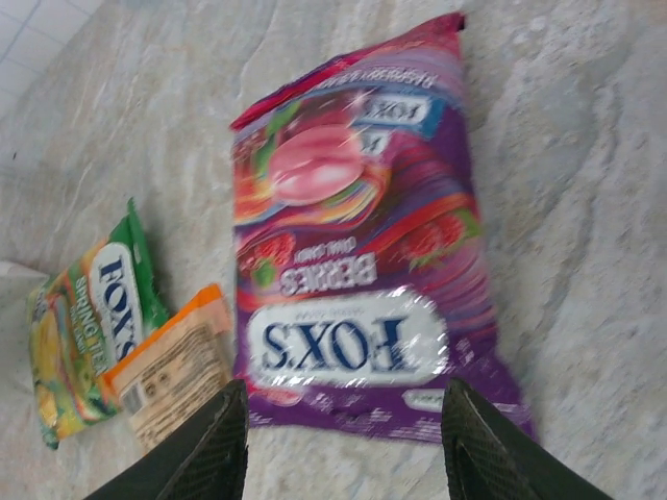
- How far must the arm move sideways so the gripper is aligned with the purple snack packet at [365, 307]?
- 8 millimetres to the right, more or less.
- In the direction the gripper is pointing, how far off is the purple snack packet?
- Roughly 57 millimetres ahead of the tips.
